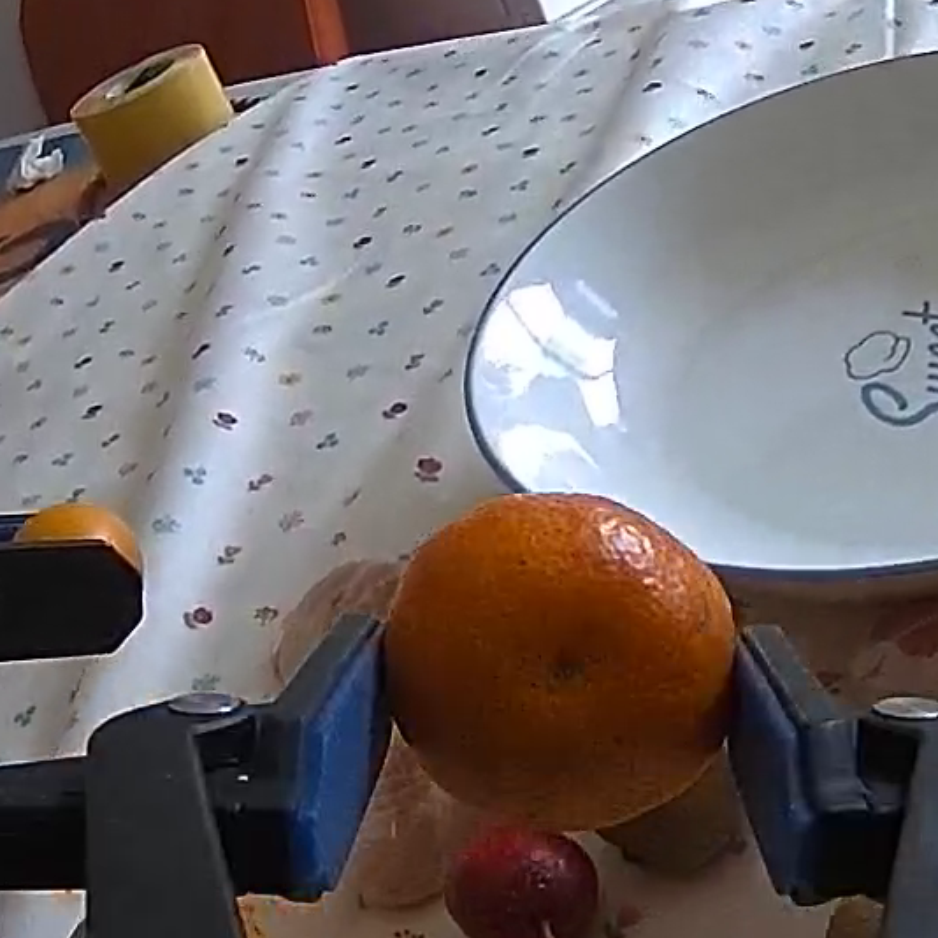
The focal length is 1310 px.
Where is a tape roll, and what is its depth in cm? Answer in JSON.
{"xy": [153, 111], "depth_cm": 64.0}
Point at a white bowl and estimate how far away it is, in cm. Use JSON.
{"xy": [924, 318], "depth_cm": 31.4}
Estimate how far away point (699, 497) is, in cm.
28.7
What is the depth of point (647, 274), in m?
0.349
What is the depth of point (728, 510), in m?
0.280
